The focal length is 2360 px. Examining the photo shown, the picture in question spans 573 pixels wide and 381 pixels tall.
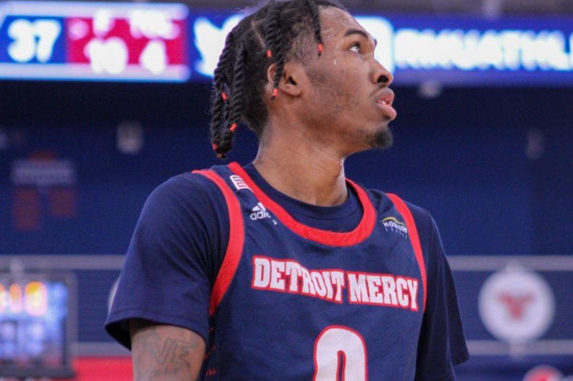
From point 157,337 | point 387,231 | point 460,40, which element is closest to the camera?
point 157,337

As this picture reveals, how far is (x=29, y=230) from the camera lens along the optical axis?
22.1 metres

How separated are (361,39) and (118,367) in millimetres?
14681

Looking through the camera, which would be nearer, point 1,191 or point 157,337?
point 157,337

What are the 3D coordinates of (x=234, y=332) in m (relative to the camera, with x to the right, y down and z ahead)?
(-0.08, 0.23, 3.84)

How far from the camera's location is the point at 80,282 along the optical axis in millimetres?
20480

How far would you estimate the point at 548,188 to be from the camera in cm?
2434

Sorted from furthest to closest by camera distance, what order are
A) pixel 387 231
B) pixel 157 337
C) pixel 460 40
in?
pixel 460 40, pixel 387 231, pixel 157 337

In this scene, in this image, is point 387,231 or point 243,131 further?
point 243,131

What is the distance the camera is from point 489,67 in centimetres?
2106

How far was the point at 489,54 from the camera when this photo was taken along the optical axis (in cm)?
2098

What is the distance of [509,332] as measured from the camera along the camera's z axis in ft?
69.9

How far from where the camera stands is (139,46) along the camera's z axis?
20.1 m

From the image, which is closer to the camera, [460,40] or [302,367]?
[302,367]

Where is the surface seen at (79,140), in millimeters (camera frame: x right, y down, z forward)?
(-2000, -487, 22806)

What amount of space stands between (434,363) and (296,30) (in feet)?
2.28

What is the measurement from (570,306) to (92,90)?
5.11 m

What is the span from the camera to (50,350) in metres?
14.4

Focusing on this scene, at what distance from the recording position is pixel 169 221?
12.6 feet

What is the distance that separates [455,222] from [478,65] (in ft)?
10.2

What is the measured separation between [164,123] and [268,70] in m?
18.9

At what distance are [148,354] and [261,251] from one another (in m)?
0.36

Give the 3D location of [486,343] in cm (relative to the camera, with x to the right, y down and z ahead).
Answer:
(177, 135, 2080)
